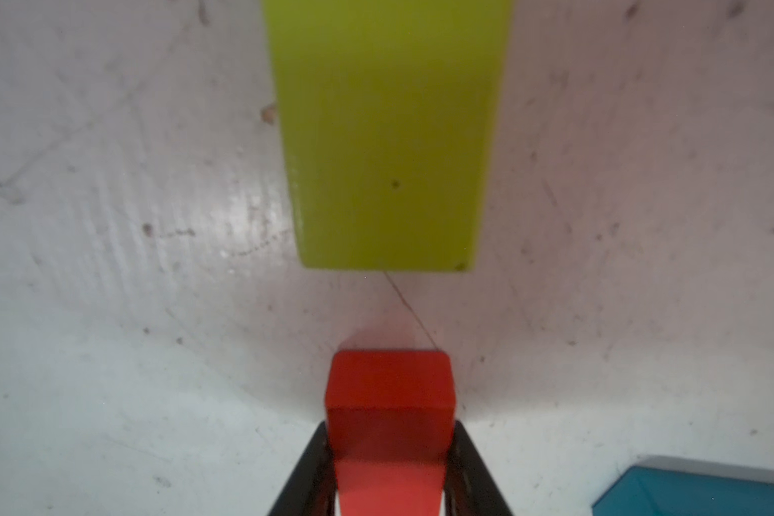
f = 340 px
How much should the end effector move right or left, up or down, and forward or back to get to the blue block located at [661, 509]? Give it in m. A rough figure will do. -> 0.08 meters right, 0.03 meters down and 0.00 meters back to get there.
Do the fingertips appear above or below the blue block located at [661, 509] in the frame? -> In the frame, the fingertips are above the blue block located at [661, 509].
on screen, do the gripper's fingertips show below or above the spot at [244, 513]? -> The gripper's fingertips appear above the spot at [244, 513] in the image.
